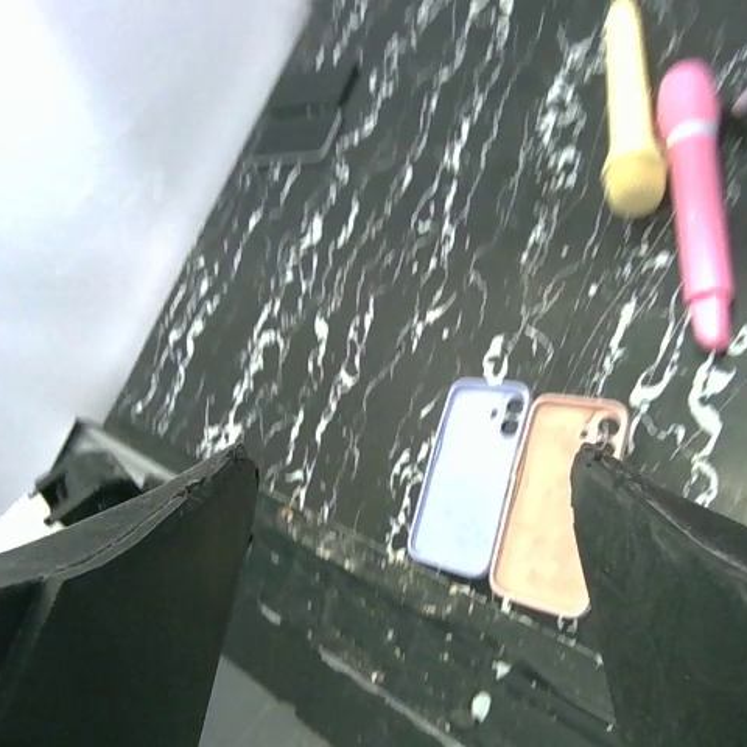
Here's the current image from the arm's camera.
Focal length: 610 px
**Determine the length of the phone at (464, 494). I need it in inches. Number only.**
6.0

